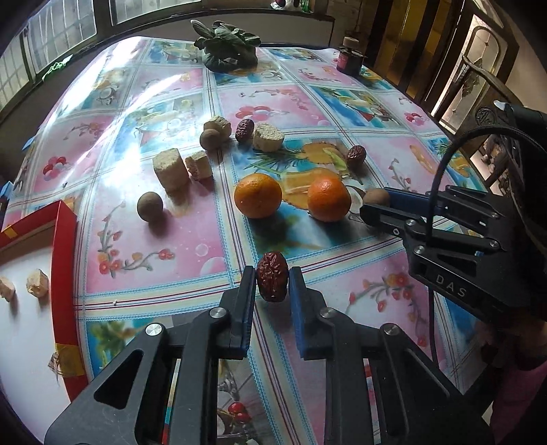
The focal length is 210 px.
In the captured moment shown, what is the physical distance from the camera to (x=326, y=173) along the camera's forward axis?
7.68 inches

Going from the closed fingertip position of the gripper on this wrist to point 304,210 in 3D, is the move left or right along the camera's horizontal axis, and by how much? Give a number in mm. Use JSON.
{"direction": "right", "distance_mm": 28}

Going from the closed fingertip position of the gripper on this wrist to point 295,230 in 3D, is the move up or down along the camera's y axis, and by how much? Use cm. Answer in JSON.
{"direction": "up", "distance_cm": 3.0}

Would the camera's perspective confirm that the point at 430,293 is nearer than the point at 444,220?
Yes

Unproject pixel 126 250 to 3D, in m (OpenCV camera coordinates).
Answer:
(-0.116, 0.022, 0.139)

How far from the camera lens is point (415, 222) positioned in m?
0.114

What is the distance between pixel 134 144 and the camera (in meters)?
0.200

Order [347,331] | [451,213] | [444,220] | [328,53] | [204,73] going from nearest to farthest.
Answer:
1. [347,331]
2. [451,213]
3. [444,220]
4. [204,73]
5. [328,53]

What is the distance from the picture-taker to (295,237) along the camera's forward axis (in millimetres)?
158

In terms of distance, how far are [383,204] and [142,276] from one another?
7.89 inches

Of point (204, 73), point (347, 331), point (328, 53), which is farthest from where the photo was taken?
point (328, 53)

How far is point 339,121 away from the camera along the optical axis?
24.7 centimetres

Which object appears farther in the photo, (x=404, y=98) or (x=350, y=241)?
(x=404, y=98)

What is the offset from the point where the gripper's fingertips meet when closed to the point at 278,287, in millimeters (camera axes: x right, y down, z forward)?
(4, 2, -14)

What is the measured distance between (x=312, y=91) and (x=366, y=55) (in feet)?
4.355

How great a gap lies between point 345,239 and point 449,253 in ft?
0.283

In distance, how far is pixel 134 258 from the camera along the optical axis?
0.137 meters

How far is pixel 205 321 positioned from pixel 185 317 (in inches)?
2.40

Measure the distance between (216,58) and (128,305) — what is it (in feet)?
1.383

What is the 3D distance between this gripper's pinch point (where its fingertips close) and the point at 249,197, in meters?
0.055

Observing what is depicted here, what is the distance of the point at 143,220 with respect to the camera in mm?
154

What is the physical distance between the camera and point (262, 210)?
148mm

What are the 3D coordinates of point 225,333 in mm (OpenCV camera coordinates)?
(-18, 43, 74)

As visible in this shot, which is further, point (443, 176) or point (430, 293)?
point (443, 176)

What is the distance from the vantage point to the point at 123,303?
0.119 meters

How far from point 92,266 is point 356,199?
0.244 m

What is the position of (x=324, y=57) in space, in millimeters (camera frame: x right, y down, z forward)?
(146, -451, 428)
